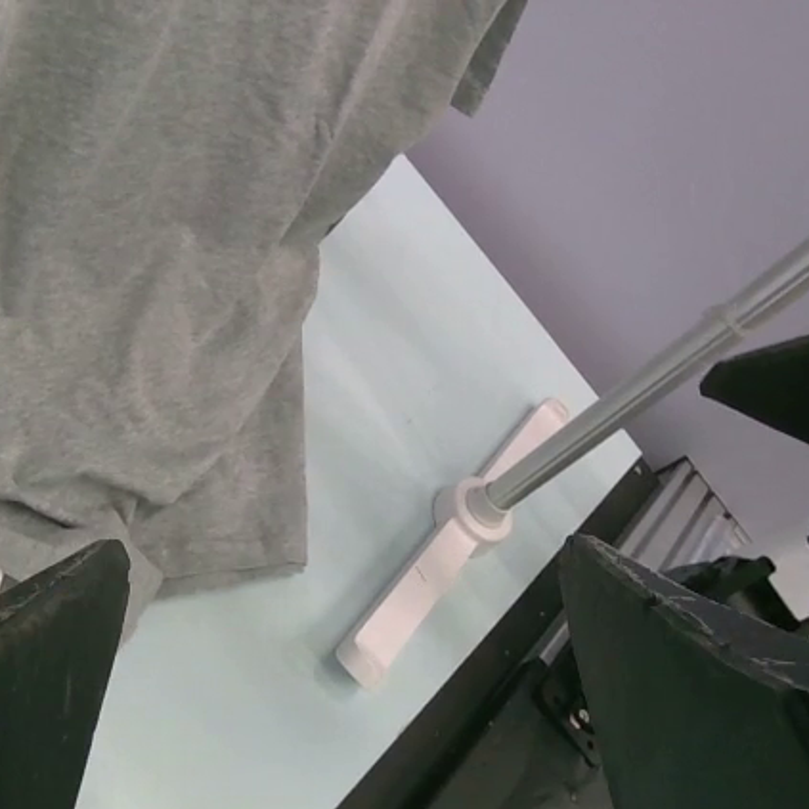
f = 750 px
The gripper needs to line up with the grey garment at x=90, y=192; what side-to-side move does that take? A rough figure will do.

left: 13 cm

how far is the grey garment in front of gripper along the direction its pointing
A rough figure will do.

approx. 28 cm

